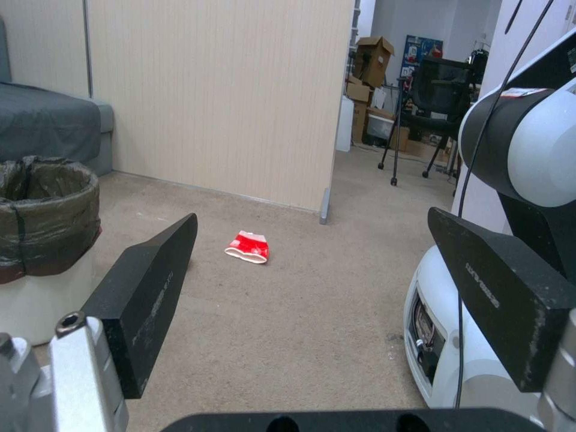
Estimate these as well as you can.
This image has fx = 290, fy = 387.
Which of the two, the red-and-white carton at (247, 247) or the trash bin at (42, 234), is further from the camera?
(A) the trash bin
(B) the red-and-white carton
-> B
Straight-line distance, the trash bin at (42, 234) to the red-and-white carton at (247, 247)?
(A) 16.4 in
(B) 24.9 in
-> B
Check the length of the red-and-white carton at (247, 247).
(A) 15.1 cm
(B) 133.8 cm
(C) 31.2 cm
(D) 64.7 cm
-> A
